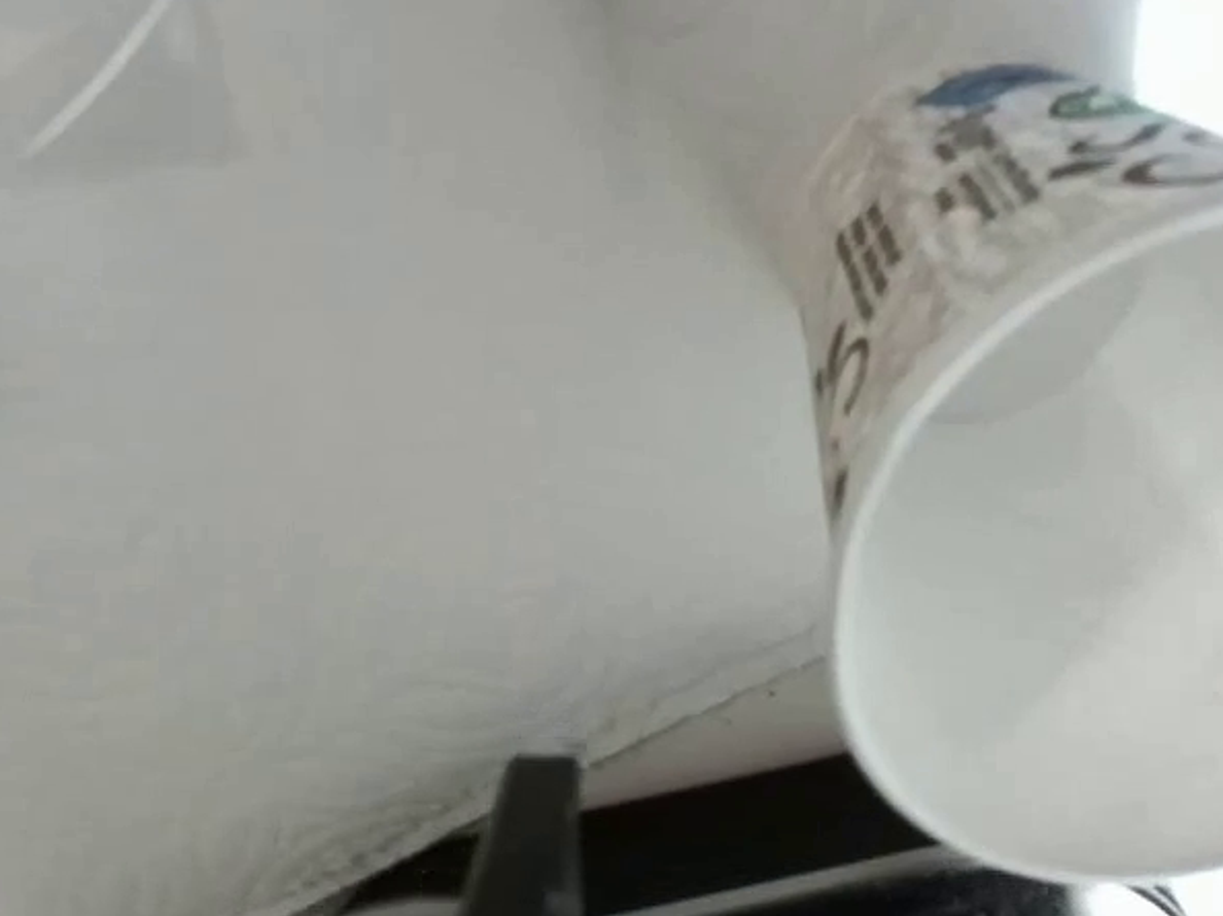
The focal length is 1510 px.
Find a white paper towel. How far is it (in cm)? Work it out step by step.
Location: (186, 495)
Endpoints: (11, 184), (296, 902)
Size in the image = √((296 − 11)² + (902 − 184)²) = 772 px
True size ≈ 14.8 cm
Depth = focal length × true size ÷ size in the image = 1510 × 14.8 ÷ 772 = 28.9 cm
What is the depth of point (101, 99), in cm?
22.7
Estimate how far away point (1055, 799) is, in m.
0.191
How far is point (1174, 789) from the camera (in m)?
0.195
